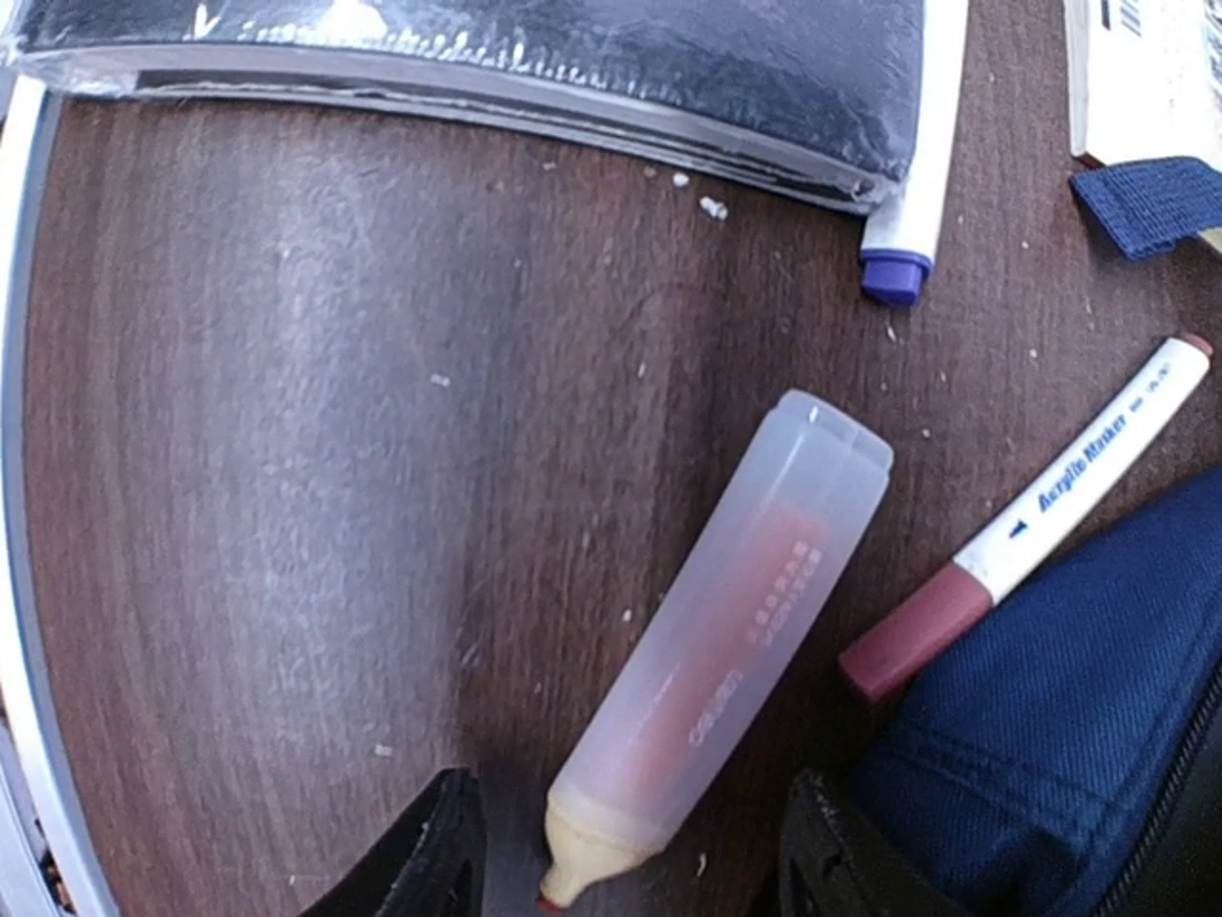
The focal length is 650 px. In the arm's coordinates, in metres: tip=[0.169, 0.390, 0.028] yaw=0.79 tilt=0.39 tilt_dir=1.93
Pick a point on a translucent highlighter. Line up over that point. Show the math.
Translucent highlighter: pixel (783, 533)
Going straight down, the gripper lands at: (627, 792)
Error right in the picture ≈ 0.025 m
Error up in the picture ≈ 0.042 m
Picture right, in the arm's axes = (cos(yaw), sin(yaw)) = (cos(0.79), sin(0.79)) = (0.704, 0.710)
Picture up, in the arm's axes = (-sin(yaw), cos(yaw)) = (-0.710, 0.704)
Move = error right × picture right + error up × picture up = 0.025 × (0.704, 0.710) + 0.042 × (-0.710, 0.704) = (-0.012, 0.047) m
Target = tip + move = (0.169, 0.390) + (-0.012, 0.047) = (0.157, 0.437) m
Length of the move = √((-0.012)² + 0.047²) = 0.049 m
Lined up to begin with (within 0.02 m)? 0.049 ≥ 0.02, so no
